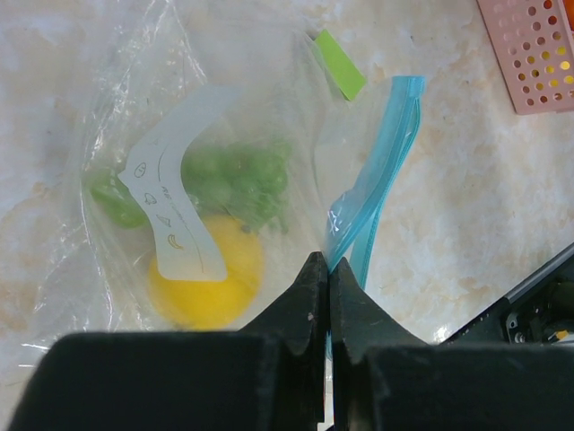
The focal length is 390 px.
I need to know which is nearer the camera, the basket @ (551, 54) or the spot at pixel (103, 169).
The spot at pixel (103, 169) is in front.
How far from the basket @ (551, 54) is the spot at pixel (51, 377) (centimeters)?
I get 45.5 centimeters.
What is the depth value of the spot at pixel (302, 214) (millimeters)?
It's 321 millimeters away.
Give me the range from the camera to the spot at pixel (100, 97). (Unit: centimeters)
It's about 25.8 centimeters away.
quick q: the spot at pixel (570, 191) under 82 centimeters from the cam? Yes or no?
Yes.
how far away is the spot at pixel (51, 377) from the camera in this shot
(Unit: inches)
It's roughly 1.3 inches from the lens.
